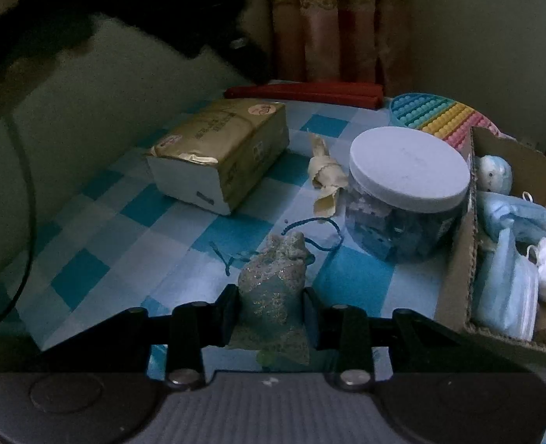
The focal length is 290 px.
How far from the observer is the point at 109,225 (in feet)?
0.893

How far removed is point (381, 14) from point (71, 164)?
75.1cm

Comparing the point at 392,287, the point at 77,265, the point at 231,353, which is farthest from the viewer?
the point at 77,265

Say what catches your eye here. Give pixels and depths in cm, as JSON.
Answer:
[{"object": "glittery teal drawstring pouch", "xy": [273, 282], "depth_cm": 14.6}, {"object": "lidded jar", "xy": [405, 200], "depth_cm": 17.0}, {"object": "checked counter", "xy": [98, 239], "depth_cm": 25.9}]

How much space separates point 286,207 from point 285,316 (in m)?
0.142

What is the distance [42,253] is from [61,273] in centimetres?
5.7

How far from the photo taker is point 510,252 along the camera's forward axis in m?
0.156

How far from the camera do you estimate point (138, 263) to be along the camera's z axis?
23.3cm

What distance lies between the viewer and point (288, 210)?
0.264 meters

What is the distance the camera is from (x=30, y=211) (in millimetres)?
268

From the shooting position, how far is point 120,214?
0.283 m

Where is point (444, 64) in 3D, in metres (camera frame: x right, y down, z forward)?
(0.621, -0.575, 0.806)

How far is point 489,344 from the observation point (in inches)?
4.04

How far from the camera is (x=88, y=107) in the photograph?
0.996ft

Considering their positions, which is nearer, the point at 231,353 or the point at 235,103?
the point at 231,353

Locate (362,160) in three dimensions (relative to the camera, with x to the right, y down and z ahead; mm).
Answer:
(63, -43, 196)

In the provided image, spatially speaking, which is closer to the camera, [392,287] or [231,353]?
[231,353]

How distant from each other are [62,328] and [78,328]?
1.9 cm
